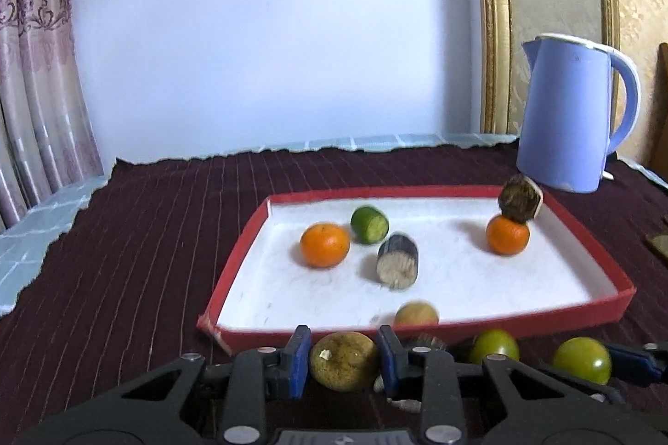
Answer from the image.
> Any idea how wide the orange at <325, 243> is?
0.041 m
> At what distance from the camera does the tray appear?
0.258 m
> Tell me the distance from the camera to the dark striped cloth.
0.265 m
